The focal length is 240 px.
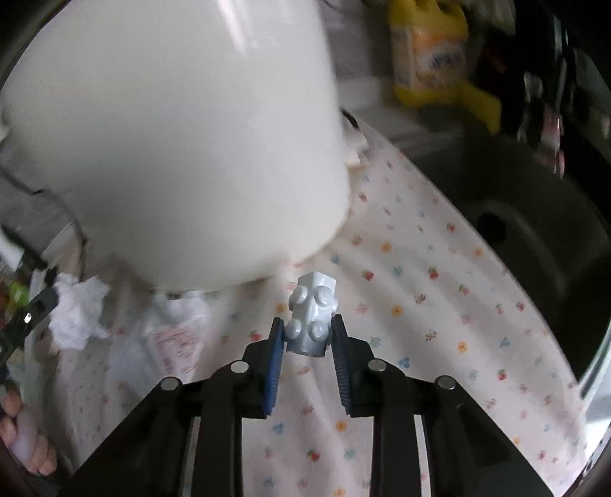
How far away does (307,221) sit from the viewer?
0.14 m

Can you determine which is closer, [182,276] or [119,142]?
[119,142]

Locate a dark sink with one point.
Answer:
(516, 214)

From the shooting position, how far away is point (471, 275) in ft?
0.45

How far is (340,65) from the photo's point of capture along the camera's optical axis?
0.26 metres

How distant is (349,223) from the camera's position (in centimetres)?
18.0

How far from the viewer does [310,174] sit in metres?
0.12

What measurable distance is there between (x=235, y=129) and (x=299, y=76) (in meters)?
0.04

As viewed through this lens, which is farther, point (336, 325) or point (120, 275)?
point (120, 275)

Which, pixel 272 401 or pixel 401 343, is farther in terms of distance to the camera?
pixel 401 343

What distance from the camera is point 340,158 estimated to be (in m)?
0.14

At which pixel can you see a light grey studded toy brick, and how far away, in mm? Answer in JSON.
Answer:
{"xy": [311, 319], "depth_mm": 108}

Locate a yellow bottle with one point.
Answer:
(432,54)

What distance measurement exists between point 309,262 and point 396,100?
328mm

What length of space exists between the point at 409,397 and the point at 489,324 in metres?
0.10

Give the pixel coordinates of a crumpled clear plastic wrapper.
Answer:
(172, 333)

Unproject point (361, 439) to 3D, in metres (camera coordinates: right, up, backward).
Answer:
(0.033, -0.104, -0.105)

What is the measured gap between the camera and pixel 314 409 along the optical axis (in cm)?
12.1

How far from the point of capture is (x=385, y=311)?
142mm

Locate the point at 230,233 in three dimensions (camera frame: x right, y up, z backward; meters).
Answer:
(-0.042, 0.016, -0.126)

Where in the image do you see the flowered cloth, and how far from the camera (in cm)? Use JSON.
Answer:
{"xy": [420, 306], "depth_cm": 13.6}

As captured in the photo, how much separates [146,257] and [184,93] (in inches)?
3.96
